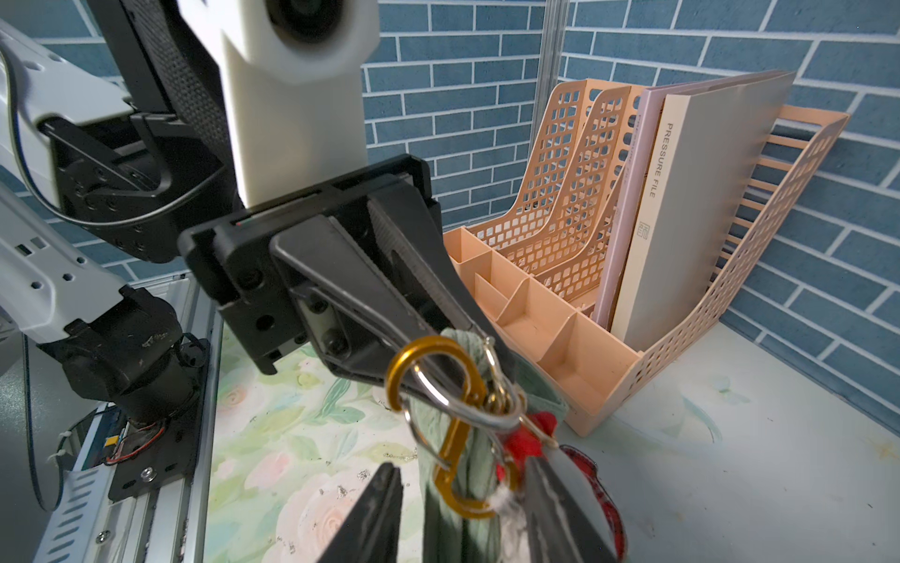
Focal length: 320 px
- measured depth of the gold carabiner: 90 millimeters
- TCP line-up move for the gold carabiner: Right 5 millimeters and up 22 millimeters
